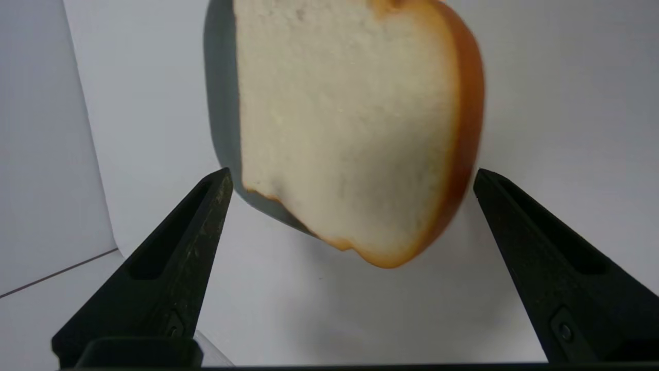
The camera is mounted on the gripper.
Query: Which has the larger depth value, the surface at [531, 108] or the surface at [163, 119]?
Result: the surface at [163, 119]
Query: Between the surface at [490, 355] and the surface at [604, 234], which is further from where the shot was taken?
Result: the surface at [490, 355]
Query: From the camera, how far is the surface at [91, 209]? A rough figure will do.
Result: 45 centimetres
